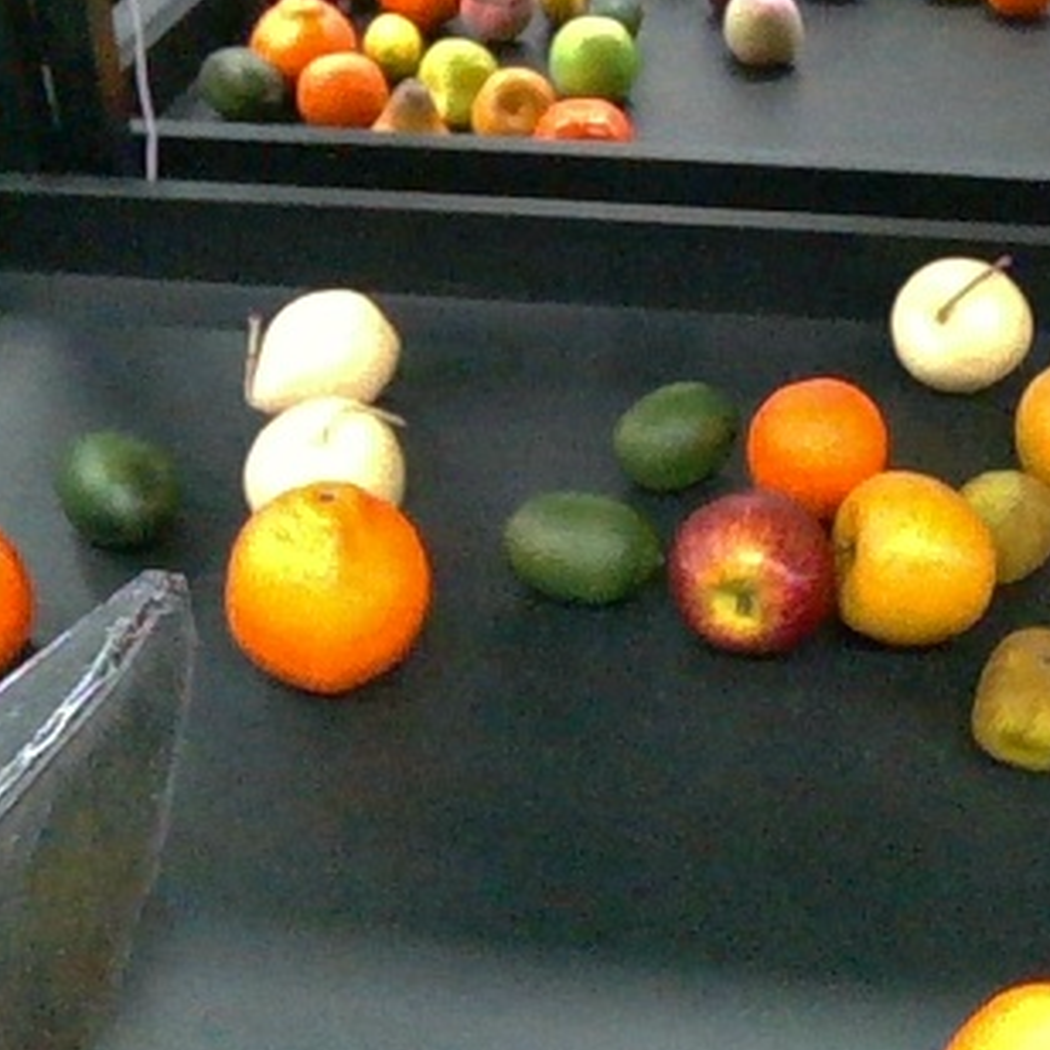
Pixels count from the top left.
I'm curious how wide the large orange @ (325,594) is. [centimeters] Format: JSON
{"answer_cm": 9.6}
